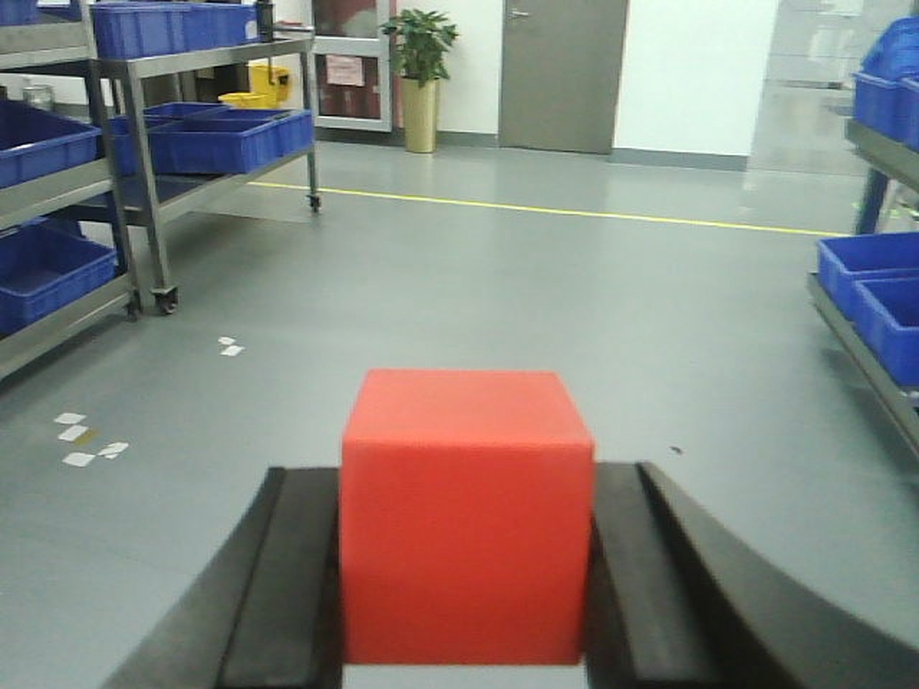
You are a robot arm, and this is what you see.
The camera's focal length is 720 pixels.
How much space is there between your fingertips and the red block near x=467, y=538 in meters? 0.027
